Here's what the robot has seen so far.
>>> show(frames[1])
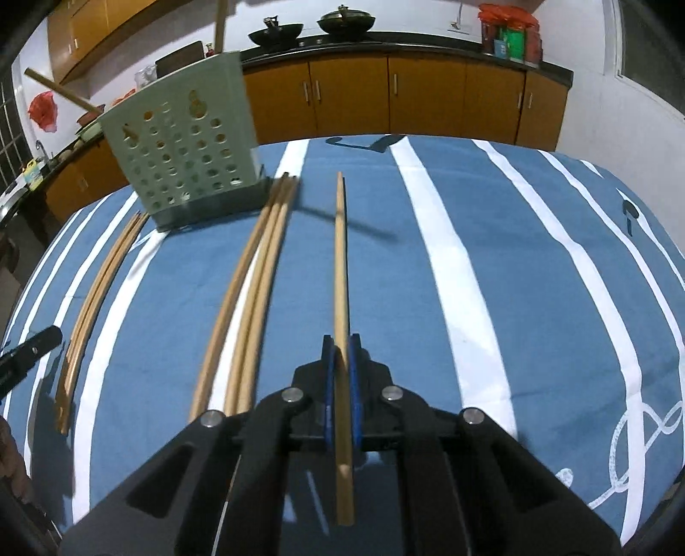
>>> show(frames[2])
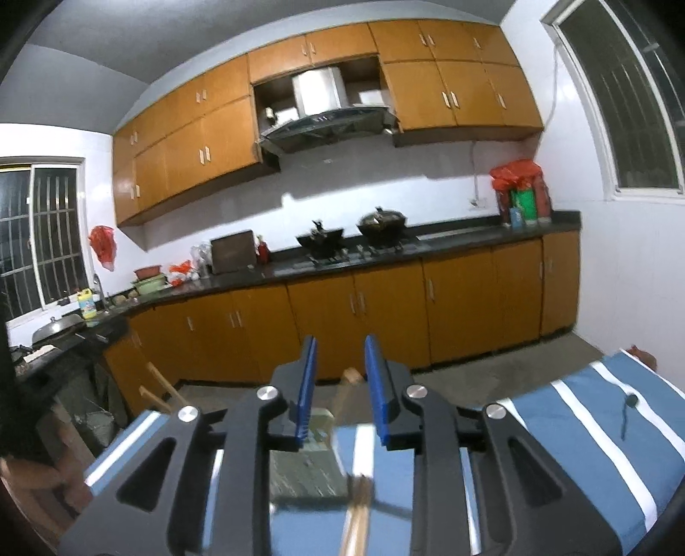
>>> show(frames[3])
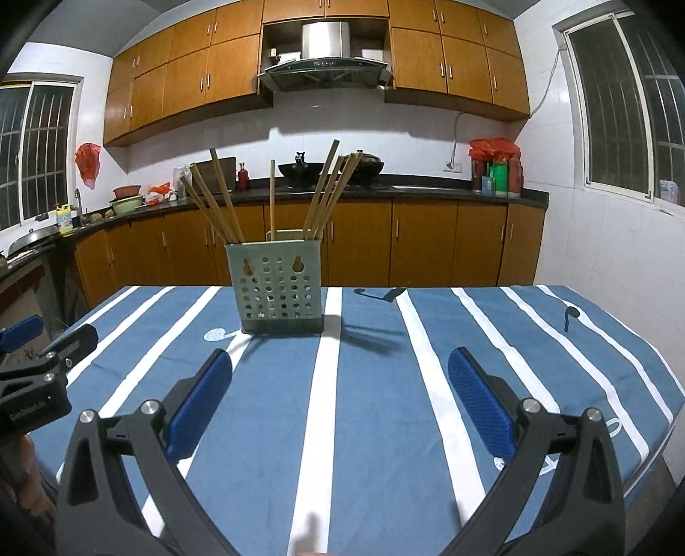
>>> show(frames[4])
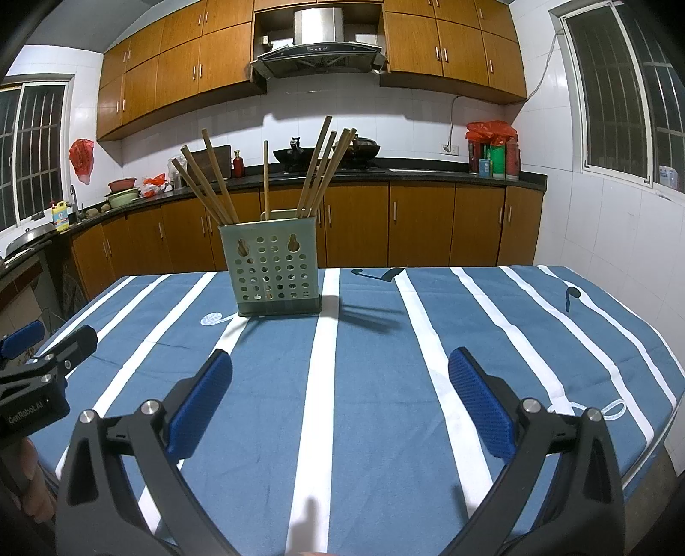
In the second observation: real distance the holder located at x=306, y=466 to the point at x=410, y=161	191.3 cm
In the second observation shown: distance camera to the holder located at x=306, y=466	23.8 cm
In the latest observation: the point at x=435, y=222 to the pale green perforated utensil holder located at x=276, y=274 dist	135.7 cm
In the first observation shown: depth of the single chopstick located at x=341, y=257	16.8 cm
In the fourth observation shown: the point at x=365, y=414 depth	21.8 cm
